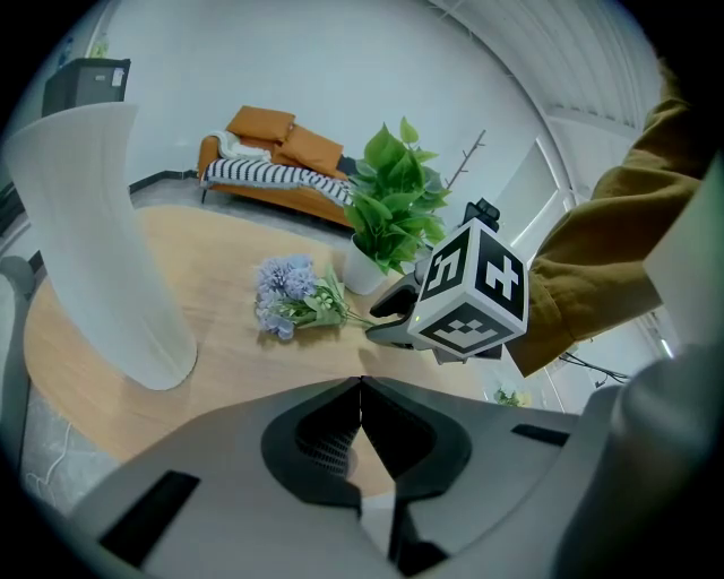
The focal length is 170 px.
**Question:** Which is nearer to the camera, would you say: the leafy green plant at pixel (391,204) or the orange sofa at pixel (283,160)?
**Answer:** leafy green plant

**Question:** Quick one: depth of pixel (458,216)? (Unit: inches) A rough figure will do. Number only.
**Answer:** 84

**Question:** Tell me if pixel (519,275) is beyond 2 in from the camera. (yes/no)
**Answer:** yes

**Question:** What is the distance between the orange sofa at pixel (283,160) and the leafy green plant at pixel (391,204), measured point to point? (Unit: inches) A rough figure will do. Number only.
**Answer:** 61

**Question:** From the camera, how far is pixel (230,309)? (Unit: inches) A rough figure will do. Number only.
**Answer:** 9

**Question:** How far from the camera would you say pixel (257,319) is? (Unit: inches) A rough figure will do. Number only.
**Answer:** 9

